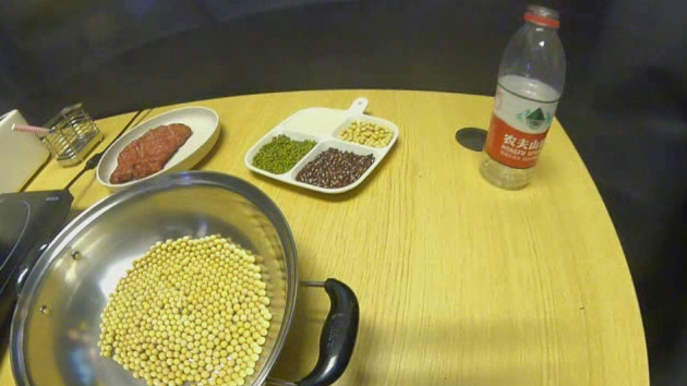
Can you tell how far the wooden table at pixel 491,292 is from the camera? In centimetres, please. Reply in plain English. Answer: The wooden table at pixel 491,292 is at a depth of 25.9 cm.
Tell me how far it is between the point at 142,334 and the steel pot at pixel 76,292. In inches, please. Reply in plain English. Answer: The straight-line distance between the point at 142,334 and the steel pot at pixel 76,292 is 3.6 in.
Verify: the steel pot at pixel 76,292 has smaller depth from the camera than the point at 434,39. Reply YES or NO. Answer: YES
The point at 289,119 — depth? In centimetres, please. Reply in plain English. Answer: The distance from the camera to the point at 289,119 is 48.4 cm.
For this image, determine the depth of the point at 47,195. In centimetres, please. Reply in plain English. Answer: From where the picture was taken, the point at 47,195 is about 37.1 cm away.
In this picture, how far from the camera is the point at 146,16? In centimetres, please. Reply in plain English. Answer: Along the camera's viewing axis, the point at 146,16 is 51.2 cm out.
